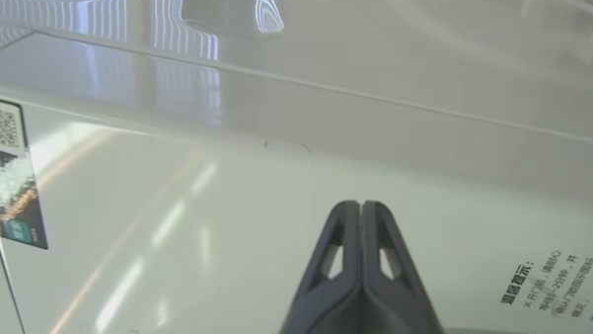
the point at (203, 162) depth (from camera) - 17 cm
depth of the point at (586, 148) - 19 cm
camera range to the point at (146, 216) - 19 cm
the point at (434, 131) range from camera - 19 cm
